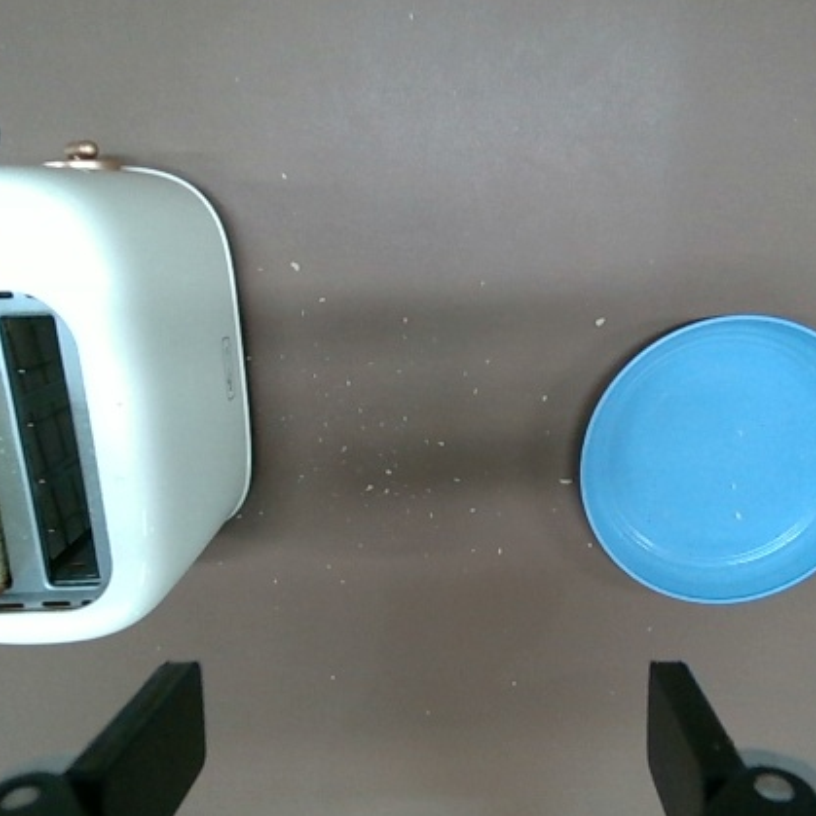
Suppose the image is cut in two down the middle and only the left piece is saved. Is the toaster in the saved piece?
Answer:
yes
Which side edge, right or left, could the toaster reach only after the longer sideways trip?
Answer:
right
